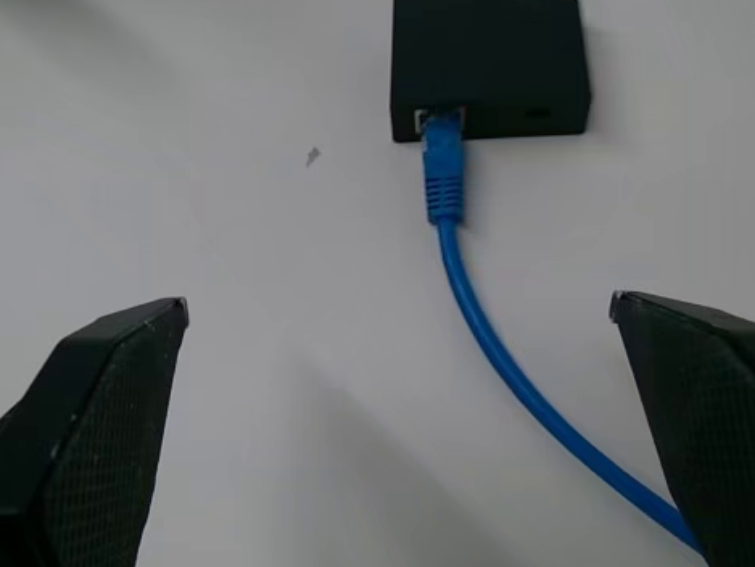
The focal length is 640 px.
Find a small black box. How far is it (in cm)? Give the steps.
Pixel: (496, 50)
Edge pixels: (392, 64), (585, 56)
Span in the image = sqrt((585 - 392)^2 + (64 - 56)^2) = 193 px
Real span: about 5.4 cm
Distance = focal length * real span / span in the image = 640 * 5.4 / 193 = 17.9 cm
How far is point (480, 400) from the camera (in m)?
0.157
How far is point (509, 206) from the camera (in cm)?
17.8
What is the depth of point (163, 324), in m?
0.092
